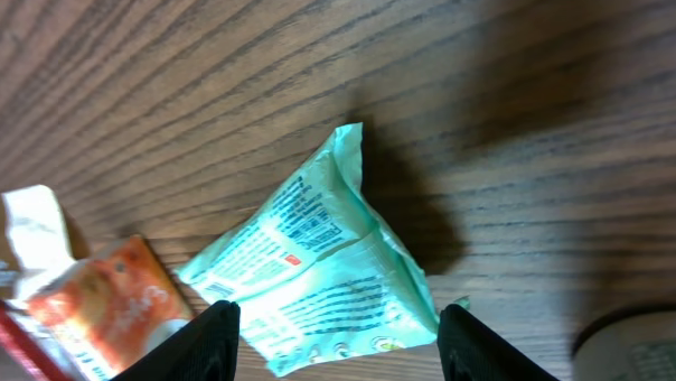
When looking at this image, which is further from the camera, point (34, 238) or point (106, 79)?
point (34, 238)

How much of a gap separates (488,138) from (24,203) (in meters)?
0.259

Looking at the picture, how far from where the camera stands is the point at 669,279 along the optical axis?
0.362 ft

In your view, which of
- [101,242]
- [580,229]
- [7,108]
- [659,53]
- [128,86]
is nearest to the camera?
[659,53]

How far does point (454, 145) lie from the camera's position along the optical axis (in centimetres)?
11.3

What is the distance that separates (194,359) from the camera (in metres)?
0.069

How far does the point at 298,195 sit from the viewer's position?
4.53 inches

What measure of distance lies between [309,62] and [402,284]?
77 millimetres

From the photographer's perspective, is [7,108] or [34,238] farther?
[34,238]

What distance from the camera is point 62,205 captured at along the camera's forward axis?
8.32 inches

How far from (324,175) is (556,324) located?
104mm

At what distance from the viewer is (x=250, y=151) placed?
143mm

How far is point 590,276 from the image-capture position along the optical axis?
0.119 metres

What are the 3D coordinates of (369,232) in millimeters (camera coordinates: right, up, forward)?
(10, -13, 113)

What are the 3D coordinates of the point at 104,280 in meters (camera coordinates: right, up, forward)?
(-0.114, -0.044, 0.178)

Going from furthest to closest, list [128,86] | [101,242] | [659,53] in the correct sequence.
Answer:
1. [101,242]
2. [128,86]
3. [659,53]

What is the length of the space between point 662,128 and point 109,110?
7.78 inches

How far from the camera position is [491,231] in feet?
0.405

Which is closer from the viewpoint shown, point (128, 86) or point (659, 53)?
point (659, 53)

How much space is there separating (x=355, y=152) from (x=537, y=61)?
54mm

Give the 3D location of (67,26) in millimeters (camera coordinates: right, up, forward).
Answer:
(-108, 66, 145)

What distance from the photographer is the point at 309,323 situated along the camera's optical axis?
0.476 feet

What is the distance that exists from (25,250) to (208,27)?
7.85 inches
